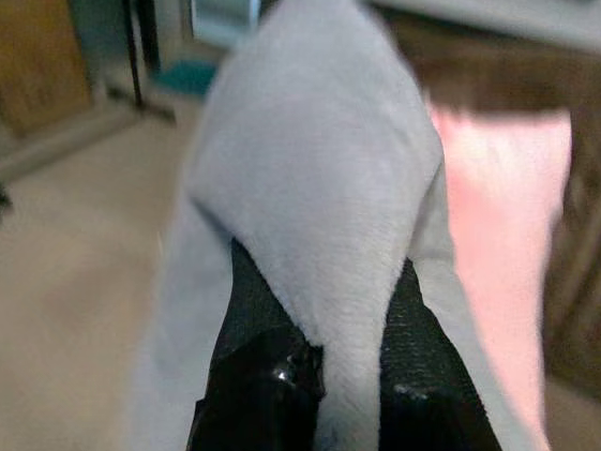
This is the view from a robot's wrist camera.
Prompt: Between the spot at <581, 85> and the spot at <517, 336>, which is at greater depth?
Response: The spot at <581, 85>

Prompt: Estimate the distance from the camera to the spot at <77, 424>. No need to be exact.
Response: 84 cm

Prompt: When you look at this picture and think about how far things are from the camera, which would you say is nearer, the spot at <289, 301> or the spot at <376, 62>?
Response: The spot at <289, 301>

Prompt: Quick check: how far is the spot at <396, 276> from the spot at <376, 62>? No need to be exact.
Response: 7 cm

Prompt: Depth estimate for the spot at <414, 100>, please. No need to be exact.
Response: 10 cm

Prompt: The spot at <517, 336> is how far from the spot at <414, 100>? No need to be exact.
Response: 40 cm

